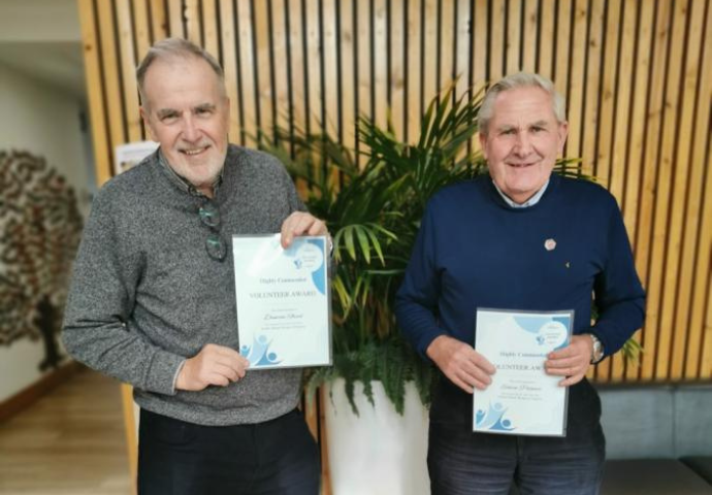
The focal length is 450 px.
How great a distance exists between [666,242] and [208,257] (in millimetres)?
2346

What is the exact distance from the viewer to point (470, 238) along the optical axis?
3.76 feet

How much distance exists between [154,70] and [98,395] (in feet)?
12.9

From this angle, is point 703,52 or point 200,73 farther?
point 703,52

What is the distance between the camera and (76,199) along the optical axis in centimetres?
480

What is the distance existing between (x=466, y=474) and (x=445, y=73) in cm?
179

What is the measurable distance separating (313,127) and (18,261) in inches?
128

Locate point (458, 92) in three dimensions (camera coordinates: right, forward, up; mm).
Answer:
(510, 2242, 772)

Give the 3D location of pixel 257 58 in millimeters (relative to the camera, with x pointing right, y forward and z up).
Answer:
(-474, 2170, 911)

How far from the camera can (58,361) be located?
4316mm

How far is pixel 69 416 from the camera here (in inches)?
141

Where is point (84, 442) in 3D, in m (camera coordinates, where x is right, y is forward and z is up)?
(-1.88, 3.11, -1.35)

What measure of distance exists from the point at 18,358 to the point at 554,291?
4400 mm

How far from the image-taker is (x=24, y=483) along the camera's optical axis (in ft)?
8.75

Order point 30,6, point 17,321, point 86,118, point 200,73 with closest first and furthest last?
point 200,73
point 30,6
point 17,321
point 86,118

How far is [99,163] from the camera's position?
2223 millimetres

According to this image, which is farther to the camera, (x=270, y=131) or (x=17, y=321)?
(x=17, y=321)

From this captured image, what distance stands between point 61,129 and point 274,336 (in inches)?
189

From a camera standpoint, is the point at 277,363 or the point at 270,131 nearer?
the point at 277,363

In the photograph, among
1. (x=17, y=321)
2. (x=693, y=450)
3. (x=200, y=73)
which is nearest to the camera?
(x=200, y=73)

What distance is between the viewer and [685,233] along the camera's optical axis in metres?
2.32

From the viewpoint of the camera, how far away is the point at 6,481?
8.86 feet

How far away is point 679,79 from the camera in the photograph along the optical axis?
221 centimetres
